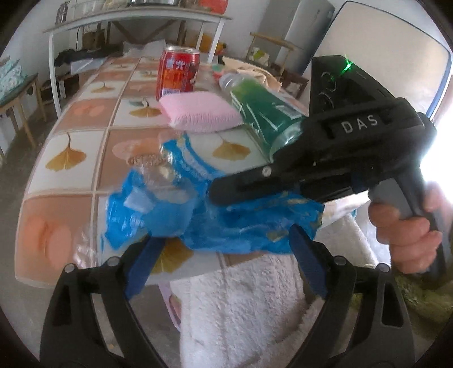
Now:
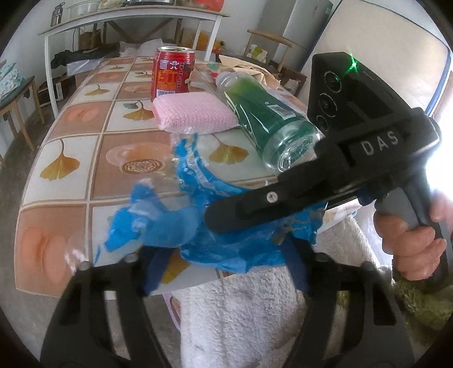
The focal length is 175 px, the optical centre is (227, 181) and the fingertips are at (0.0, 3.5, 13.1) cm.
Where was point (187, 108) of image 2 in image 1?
[193, 107]
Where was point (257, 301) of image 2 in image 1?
[258, 294]
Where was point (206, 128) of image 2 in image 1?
[213, 126]
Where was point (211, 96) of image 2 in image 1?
[215, 96]
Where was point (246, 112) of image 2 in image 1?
[253, 111]
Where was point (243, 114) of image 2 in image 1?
[249, 113]
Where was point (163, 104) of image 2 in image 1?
[170, 102]
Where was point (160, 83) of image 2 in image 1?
[166, 83]
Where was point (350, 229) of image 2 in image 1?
[349, 227]
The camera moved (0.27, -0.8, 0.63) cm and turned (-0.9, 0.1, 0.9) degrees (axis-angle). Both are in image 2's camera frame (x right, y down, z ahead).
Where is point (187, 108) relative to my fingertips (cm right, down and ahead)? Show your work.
Match in image 1: (193, 107)
Lens distortion: small
Corrected for the turn = (193, 107) rotated by (0.9, -0.1, -0.9) degrees = (191, 104)
Disparity in x = 191 - 187 = 4 px, too small to triangulate
Depth ≈ 18.7 cm
Right of the camera ≈ -4.8 cm
Down from the camera ≈ -8.4 cm
Offset = (right, down, depth) - fingertips = (-4.8, -8.4, 18.7) - (0.0, 3.5, 13.1) = (-4.8, -11.9, 5.6) cm
Is that point where the fingertips would close? no
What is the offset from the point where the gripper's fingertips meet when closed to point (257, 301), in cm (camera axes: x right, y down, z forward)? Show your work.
Match in image 1: (258, 294)
Lens distortion: too large to triangulate
Depth ≈ 12.9 cm
Right of the camera ≈ 2.7 cm
Down from the camera ≈ 10.9 cm
Offset = (right, down, depth) - fingertips = (2.7, 10.9, 12.9) - (0.0, 3.5, 13.1) = (2.7, 7.4, -0.2) cm
Is that point where the fingertips would close? no
